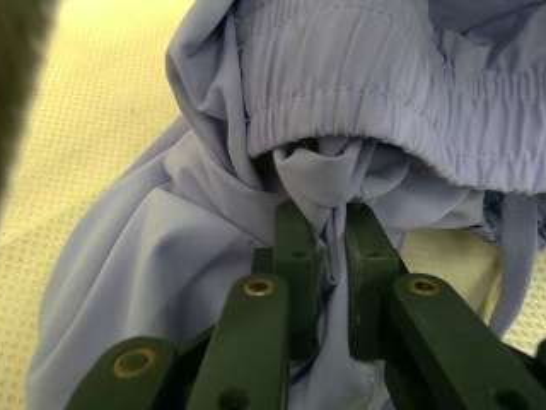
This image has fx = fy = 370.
How far away from the viewer does the point at (142, 19) sit? In cm, please.
23.8
What's the length of the vector from the point at (371, 287) to the point at (517, 248)? In cm, please.
9.4
Along the viewing direction, how far away is the point at (517, 248)? In cm, please.
13.7
At what distance from the camera does the point at (355, 238) appear? In cm, please.
8.4
Does the camera see the point at (371, 287) at a greater distance than the point at (466, 255)?
nope
Could you estimate how far the point at (125, 390) is from the camera? In cm, please.
5.2
What's the distance from my viewpoint to the point at (234, 361)? In cm, please.
5.5
